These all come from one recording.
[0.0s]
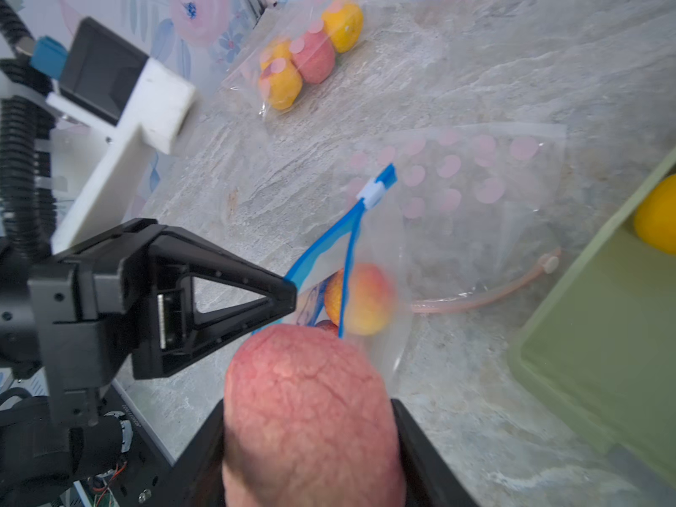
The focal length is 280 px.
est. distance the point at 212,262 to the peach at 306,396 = 91 mm.
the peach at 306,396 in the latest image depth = 72 mm.
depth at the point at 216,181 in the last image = 477 mm.
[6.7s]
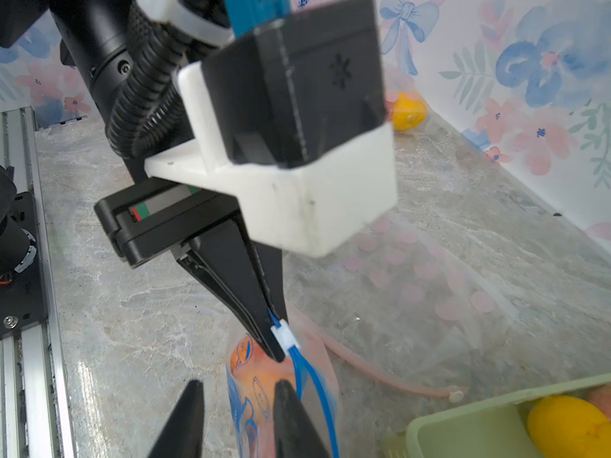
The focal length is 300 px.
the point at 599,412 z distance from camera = 349 mm.
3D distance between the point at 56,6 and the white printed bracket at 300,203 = 162 mm.
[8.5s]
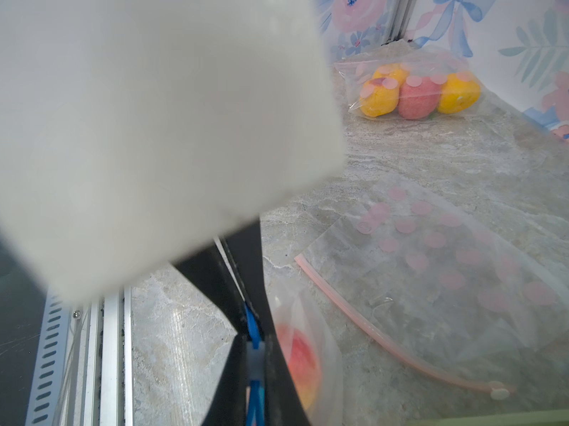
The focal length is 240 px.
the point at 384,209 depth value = 386 mm.
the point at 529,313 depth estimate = 311 mm.
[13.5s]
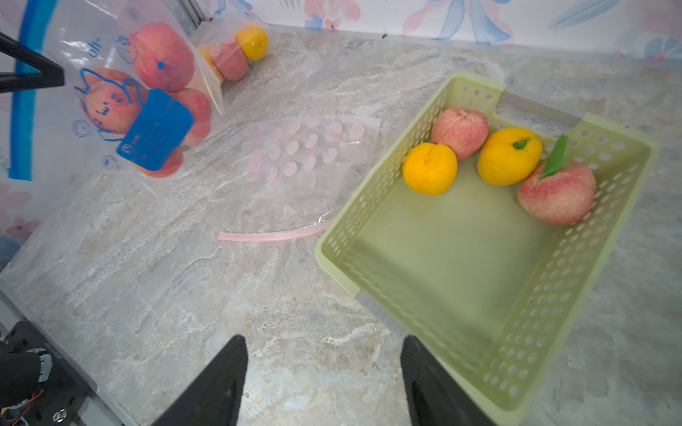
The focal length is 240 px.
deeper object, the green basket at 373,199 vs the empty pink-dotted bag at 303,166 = The empty pink-dotted bag.
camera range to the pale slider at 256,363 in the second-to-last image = 89 mm.
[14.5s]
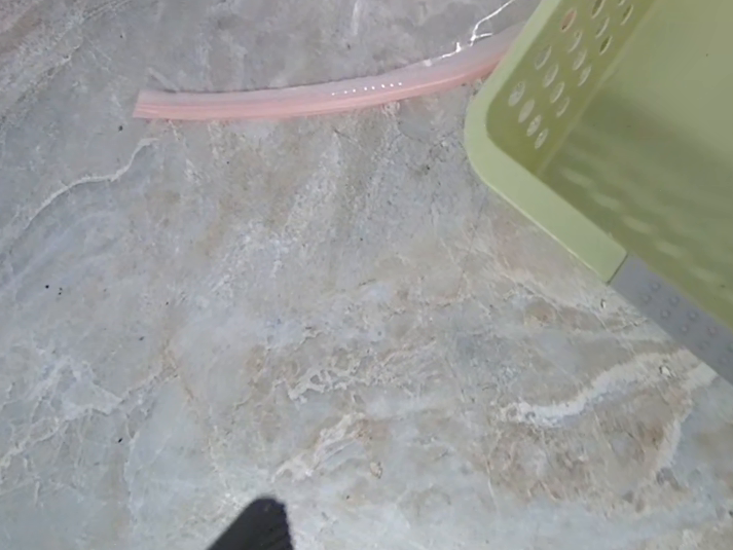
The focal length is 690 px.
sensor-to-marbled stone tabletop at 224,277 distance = 338 mm.
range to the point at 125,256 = 357 mm.
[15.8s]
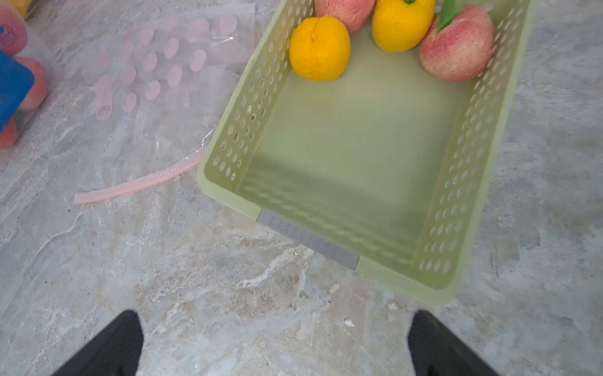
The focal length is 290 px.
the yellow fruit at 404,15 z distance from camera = 305 mm.
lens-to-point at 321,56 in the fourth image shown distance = 507 mm.
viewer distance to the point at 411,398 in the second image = 365 mm.
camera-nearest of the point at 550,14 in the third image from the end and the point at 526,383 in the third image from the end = The point at 526,383 in the third image from the end.
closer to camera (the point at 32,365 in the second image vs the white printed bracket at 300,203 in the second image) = The white printed bracket at 300,203 in the second image.
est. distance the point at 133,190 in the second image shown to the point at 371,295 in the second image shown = 355 mm.
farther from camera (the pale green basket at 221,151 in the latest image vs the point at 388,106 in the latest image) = The point at 388,106 in the latest image.
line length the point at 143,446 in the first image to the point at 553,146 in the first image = 587 mm.
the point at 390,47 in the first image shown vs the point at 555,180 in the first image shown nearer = The point at 555,180 in the first image shown.
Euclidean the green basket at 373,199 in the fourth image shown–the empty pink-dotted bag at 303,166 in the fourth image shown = 146 mm.
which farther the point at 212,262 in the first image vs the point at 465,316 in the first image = The point at 465,316 in the first image.
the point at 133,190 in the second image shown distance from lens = 111 mm.
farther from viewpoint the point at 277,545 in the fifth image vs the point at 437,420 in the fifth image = The point at 437,420 in the fifth image.
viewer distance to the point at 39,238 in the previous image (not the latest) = 375 mm.
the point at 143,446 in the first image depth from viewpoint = 343 mm.
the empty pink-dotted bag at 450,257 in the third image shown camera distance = 339 mm.
